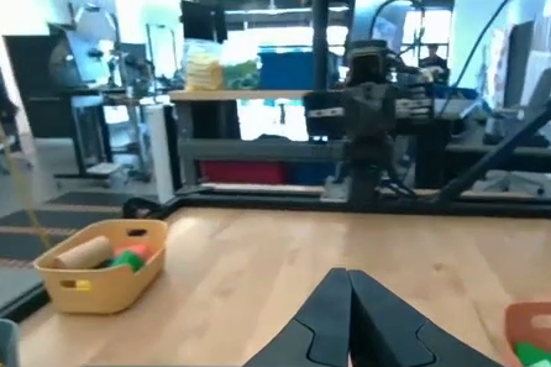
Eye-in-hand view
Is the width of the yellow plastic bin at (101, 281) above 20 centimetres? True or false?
false
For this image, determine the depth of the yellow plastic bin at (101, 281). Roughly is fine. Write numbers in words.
forty-one centimetres
